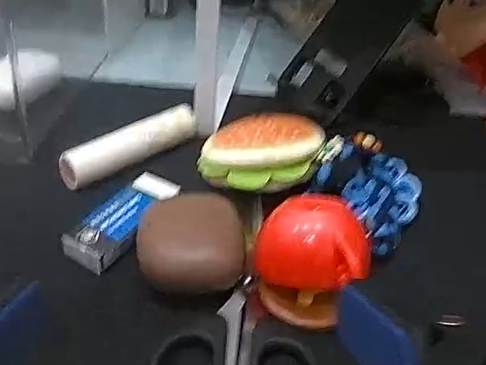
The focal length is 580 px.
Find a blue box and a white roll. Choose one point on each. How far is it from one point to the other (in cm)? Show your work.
Blue box: at (112, 218), depth ≈ 26.5 cm
White roll: at (128, 144), depth ≈ 31.0 cm
Offset in the image plane ≈ 3.5 cm
Depth offset = 31.0 − 26.5 = 4.5 cm
Straight-line distance = √(offset in the image plane² + depth offset²) = √(3.5² + 4.5²) = 5.7 cm
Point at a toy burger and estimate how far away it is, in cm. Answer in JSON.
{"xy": [261, 149], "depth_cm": 27.7}
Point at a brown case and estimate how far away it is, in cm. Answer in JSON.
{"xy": [192, 242], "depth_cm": 23.7}
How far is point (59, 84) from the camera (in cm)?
37.9
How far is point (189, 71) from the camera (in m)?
0.429
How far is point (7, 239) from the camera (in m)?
0.267
